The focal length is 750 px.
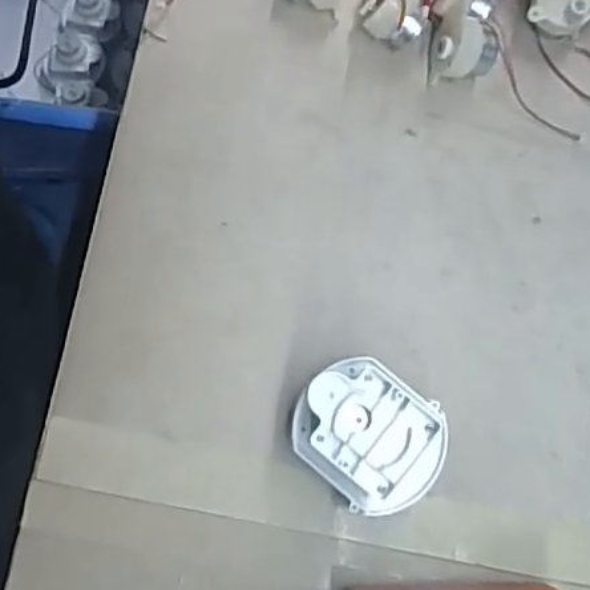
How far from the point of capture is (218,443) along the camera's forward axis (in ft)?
1.217

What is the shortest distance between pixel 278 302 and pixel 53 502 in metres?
0.147

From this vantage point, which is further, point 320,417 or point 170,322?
point 170,322

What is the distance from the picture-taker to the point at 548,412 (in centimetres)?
38.7

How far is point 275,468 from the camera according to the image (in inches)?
14.55

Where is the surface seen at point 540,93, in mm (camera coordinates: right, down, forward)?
(132, -109, 412)

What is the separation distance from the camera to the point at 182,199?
0.390 m

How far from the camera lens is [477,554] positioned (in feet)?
1.214

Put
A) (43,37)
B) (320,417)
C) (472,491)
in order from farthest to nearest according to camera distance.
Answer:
(43,37), (472,491), (320,417)

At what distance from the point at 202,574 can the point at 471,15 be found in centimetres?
31.2

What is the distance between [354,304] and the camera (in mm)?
389

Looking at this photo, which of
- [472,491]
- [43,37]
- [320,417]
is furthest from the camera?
[43,37]

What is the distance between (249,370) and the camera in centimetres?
38.2

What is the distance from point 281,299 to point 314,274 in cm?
2.2

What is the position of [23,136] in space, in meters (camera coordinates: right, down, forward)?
(-0.206, -0.121, 0.558)

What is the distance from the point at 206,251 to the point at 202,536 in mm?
141

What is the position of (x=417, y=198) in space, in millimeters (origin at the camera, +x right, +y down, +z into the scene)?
(64, -51, 398)

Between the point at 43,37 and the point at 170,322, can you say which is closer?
the point at 170,322

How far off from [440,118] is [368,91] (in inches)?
1.62

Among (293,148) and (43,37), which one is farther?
(43,37)

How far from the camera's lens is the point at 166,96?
39.5 centimetres

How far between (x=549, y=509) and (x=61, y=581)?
23.7 cm

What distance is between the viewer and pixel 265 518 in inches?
14.36
